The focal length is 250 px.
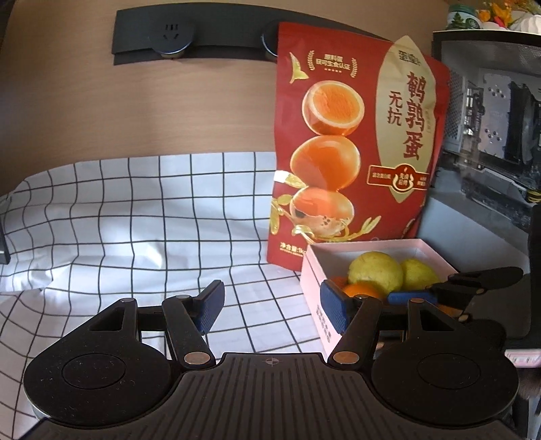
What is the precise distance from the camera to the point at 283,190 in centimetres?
33.7

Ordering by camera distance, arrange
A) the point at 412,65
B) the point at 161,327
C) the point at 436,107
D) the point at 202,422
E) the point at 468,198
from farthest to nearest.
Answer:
the point at 468,198 > the point at 436,107 > the point at 412,65 > the point at 161,327 > the point at 202,422

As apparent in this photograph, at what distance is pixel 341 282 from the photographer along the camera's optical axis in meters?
0.293

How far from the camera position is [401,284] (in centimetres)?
25.7

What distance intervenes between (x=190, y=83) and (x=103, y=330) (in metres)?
0.331

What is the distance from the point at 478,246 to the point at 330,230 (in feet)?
0.790

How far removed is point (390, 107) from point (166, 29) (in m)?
0.309

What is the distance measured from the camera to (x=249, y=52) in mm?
294

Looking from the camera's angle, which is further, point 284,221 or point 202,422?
point 284,221

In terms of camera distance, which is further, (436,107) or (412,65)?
(436,107)

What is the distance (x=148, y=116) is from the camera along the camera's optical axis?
302 millimetres

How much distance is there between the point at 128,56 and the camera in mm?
248

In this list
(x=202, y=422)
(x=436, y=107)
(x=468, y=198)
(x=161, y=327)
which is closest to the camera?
(x=202, y=422)

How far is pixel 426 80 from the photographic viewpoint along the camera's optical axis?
0.269 meters

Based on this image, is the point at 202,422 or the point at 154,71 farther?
the point at 154,71

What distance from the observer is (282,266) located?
384 millimetres

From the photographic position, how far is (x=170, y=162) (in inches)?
13.26

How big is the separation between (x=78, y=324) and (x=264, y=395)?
0.312 metres

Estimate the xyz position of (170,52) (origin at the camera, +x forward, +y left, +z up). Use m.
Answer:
(0.245, 0.125, 0.214)

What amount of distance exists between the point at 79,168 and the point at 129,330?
350 mm

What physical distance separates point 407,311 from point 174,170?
34.2cm

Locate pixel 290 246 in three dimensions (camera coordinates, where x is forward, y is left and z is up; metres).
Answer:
(0.365, -0.029, -0.033)

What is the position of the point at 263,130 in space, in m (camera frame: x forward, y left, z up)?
(0.360, 0.011, 0.139)
